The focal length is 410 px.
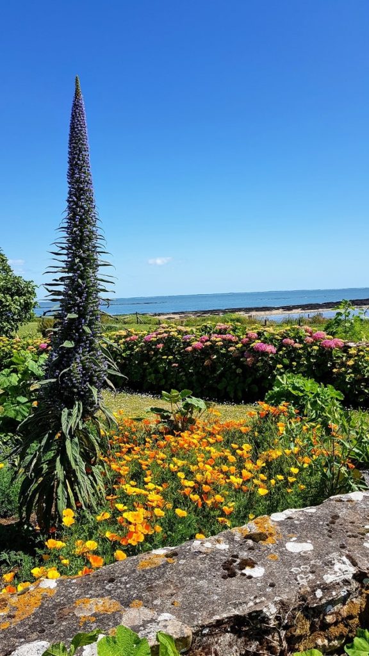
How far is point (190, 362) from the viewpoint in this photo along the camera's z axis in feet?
30.3

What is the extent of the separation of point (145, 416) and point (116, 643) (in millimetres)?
6272

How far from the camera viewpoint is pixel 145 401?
8828mm

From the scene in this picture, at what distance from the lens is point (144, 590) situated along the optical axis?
1.50 m

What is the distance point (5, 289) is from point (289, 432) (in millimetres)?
14273

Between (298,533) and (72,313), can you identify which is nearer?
(298,533)

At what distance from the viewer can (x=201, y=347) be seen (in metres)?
8.99

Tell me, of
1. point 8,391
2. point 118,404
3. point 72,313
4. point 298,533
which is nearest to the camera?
point 298,533

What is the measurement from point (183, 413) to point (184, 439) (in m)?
1.04

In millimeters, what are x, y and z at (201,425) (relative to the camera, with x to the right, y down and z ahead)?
(202, 1164, 4895)

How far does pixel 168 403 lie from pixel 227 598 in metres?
7.03

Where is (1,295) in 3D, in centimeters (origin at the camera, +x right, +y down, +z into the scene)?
(-667, -118, 1497)

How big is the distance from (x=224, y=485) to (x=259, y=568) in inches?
68.7

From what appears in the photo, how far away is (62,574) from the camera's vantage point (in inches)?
100

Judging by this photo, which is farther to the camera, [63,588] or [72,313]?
[72,313]

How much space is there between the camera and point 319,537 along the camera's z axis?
1.82 m

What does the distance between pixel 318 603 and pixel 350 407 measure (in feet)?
21.7

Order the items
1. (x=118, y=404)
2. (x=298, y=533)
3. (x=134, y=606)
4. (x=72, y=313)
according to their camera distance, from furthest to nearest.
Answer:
(x=118, y=404)
(x=72, y=313)
(x=298, y=533)
(x=134, y=606)

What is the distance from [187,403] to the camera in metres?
5.14

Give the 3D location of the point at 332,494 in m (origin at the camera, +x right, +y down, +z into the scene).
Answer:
(1.09, 1.23, 3.04)

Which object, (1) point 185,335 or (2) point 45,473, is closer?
(2) point 45,473

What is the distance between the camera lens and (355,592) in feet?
5.26

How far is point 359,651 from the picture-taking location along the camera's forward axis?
137 centimetres
